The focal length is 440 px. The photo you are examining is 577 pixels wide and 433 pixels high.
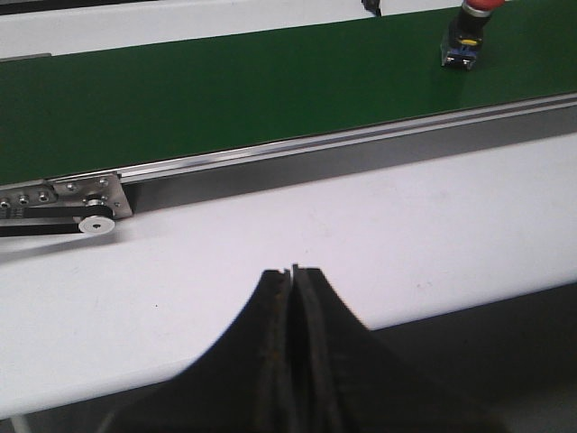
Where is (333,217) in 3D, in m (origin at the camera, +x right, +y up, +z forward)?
(0.042, -0.021, 0.424)

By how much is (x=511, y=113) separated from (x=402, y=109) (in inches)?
4.49

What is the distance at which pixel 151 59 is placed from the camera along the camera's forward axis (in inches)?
17.00

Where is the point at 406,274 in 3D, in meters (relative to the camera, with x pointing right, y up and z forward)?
(0.104, -0.069, 0.393)

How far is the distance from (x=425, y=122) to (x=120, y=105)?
0.915 ft

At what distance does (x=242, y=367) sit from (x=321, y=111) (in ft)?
1.158

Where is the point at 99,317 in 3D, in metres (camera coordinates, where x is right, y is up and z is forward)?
(-0.154, -0.098, 0.361)

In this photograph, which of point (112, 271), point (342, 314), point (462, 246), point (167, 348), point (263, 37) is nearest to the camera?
point (342, 314)

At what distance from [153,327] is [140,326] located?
1.1cm

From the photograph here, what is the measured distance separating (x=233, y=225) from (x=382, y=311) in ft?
0.506

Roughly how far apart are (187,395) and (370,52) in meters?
0.438

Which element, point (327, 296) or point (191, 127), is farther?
point (191, 127)

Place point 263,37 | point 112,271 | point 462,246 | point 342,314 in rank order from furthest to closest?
point 263,37
point 462,246
point 112,271
point 342,314

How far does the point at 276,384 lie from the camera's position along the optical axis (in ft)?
0.239

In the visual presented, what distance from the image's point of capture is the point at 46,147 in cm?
36.8

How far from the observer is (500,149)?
1.571 feet

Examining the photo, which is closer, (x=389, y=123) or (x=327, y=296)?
(x=327, y=296)

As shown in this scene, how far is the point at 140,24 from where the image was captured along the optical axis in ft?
1.853

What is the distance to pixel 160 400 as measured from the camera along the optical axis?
6.0 centimetres

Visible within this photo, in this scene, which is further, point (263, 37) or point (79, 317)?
point (263, 37)

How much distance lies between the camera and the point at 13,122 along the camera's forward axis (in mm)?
382

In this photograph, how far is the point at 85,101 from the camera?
399 millimetres

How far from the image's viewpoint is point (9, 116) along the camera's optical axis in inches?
15.17
